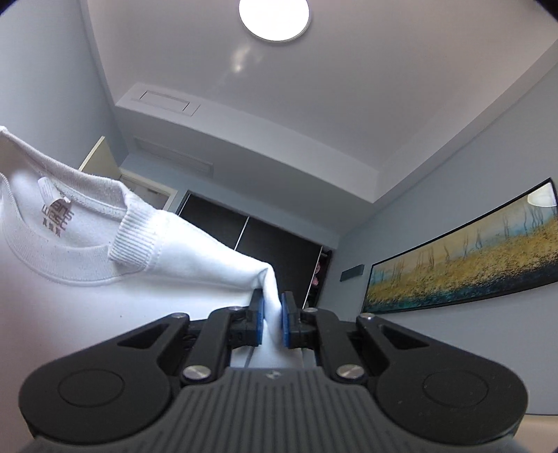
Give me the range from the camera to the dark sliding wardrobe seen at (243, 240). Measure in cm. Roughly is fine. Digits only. 284
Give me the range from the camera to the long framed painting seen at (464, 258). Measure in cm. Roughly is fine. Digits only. 102
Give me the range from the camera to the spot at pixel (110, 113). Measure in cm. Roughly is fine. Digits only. 203
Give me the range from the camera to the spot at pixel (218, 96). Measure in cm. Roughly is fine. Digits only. 205
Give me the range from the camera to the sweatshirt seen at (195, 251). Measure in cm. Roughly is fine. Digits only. 13
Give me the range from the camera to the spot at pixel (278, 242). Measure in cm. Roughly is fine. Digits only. 291
